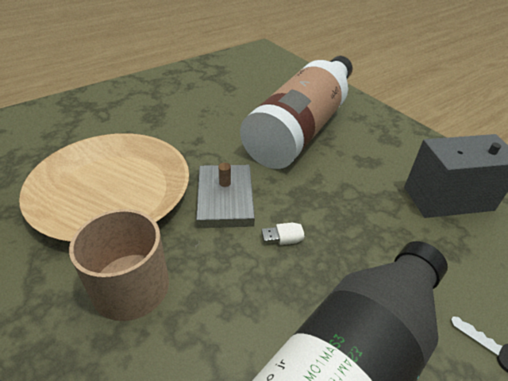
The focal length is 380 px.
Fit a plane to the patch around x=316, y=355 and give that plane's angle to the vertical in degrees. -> Approximately 69°
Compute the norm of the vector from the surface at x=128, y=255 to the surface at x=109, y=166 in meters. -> Approximately 0.111 metres
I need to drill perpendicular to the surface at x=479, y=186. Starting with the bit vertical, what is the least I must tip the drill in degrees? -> Approximately 90°
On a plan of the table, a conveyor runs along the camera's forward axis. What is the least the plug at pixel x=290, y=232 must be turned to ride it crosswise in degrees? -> Approximately 10°
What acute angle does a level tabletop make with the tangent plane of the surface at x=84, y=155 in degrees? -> Approximately 35°
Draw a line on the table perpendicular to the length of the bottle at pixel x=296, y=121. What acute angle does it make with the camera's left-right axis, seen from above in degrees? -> Approximately 29°
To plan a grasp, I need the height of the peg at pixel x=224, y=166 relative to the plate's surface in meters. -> Approximately 0.019 metres
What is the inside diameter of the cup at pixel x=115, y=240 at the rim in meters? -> Approximately 0.049 metres
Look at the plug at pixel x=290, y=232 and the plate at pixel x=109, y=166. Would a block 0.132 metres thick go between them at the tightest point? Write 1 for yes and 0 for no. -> 0
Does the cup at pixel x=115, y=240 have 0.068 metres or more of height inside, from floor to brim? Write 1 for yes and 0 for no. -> 0
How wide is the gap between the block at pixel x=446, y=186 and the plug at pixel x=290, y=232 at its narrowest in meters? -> Approximately 0.110 metres
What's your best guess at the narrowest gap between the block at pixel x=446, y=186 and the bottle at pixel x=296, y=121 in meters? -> Approximately 0.093 metres
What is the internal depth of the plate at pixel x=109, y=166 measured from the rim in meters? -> Approximately 0.013 metres
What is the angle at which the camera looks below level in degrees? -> Approximately 43°
